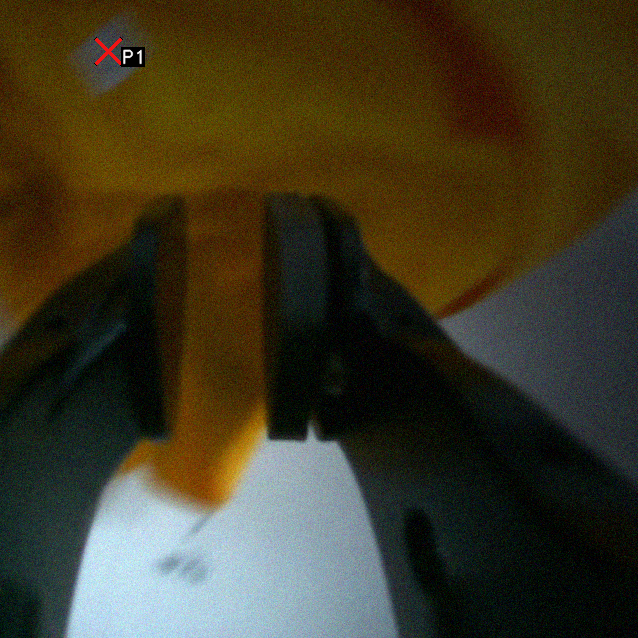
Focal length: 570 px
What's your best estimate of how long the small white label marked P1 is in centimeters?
Around 2.0 centimetres

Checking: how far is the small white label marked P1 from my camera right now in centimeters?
Around 13.6 centimetres

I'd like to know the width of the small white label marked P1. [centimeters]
Around 1.4 centimetres

